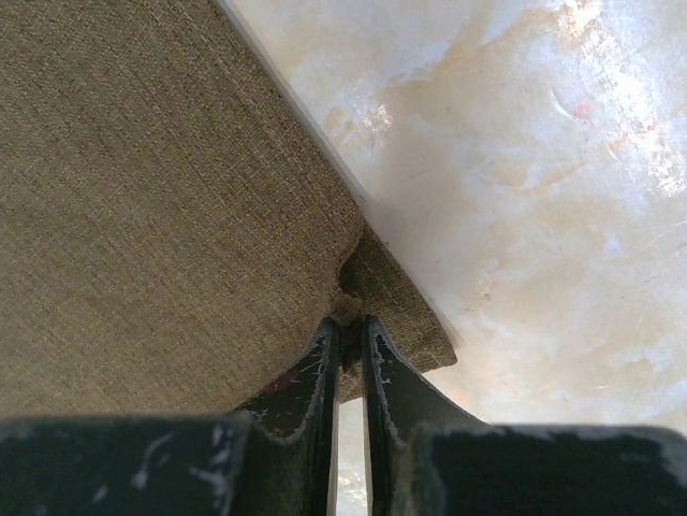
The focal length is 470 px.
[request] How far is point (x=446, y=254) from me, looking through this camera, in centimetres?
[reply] 14.3 centimetres
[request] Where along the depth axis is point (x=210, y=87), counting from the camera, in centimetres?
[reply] 13.7 centimetres
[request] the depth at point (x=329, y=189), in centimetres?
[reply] 14.2 centimetres
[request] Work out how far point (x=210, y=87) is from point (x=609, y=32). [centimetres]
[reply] 10.6 centimetres
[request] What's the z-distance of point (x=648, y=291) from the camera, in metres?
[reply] 0.132 metres
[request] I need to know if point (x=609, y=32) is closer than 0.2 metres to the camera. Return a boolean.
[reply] true
